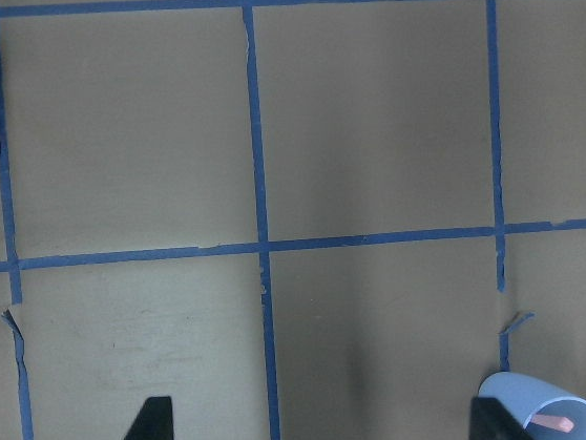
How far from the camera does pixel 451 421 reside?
0.50m

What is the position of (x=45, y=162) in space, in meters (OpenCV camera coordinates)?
(-0.238, -0.056, 0.463)

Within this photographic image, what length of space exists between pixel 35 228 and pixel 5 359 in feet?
0.43

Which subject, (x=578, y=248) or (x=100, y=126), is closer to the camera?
(x=100, y=126)

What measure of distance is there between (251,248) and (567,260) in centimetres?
32.7

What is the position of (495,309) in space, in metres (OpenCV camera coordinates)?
(0.208, 0.092, 0.503)

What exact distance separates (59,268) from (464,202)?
0.41m

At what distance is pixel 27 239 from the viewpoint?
0.46m

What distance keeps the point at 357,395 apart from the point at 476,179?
251 millimetres

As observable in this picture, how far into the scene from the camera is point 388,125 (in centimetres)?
49.0

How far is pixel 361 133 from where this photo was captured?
1.601 ft

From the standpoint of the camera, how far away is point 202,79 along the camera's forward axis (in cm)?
47.4

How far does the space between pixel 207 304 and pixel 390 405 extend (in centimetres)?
21.4

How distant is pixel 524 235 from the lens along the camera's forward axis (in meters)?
0.50

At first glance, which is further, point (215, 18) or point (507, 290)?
point (507, 290)

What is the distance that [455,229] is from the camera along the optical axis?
19.61 inches

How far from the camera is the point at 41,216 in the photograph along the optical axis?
464 millimetres

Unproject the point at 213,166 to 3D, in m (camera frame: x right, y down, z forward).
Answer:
(-0.078, -0.053, 0.477)

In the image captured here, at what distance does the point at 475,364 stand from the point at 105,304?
0.38 meters

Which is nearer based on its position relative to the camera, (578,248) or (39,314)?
(39,314)

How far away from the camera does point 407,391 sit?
49.7 cm
